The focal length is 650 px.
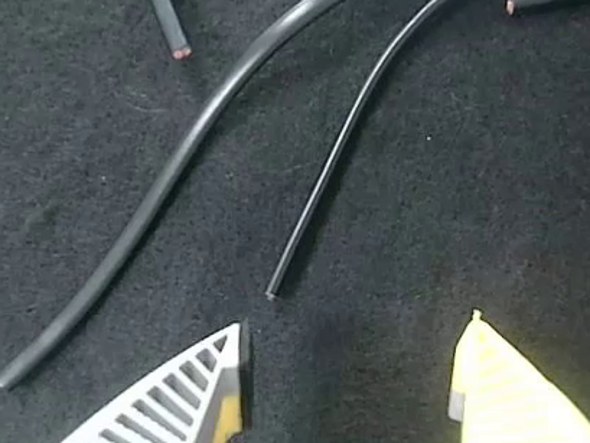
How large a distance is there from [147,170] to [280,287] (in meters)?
0.04

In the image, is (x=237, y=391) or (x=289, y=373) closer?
(x=237, y=391)

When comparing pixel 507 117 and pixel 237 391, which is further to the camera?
pixel 507 117

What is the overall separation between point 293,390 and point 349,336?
0.02m

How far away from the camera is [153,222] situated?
14.7 cm

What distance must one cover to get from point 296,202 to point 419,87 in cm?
3.7

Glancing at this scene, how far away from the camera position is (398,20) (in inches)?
5.80

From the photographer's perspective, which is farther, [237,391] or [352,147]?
[352,147]

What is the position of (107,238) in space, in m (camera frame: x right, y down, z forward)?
(-0.042, 0.004, 0.148)

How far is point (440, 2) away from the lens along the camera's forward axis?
143 millimetres

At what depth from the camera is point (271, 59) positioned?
148 mm

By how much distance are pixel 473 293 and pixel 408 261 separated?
1.5 centimetres

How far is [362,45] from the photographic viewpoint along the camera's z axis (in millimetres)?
147

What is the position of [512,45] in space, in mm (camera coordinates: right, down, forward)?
(48, -38, 146)

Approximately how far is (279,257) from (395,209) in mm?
28

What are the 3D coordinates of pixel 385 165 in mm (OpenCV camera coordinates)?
(20, -12, 146)

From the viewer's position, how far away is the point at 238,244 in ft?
0.48

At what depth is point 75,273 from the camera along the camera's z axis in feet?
0.48

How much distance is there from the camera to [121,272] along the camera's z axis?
0.484 feet

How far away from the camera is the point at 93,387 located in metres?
0.15

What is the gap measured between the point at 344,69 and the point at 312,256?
0.138 feet
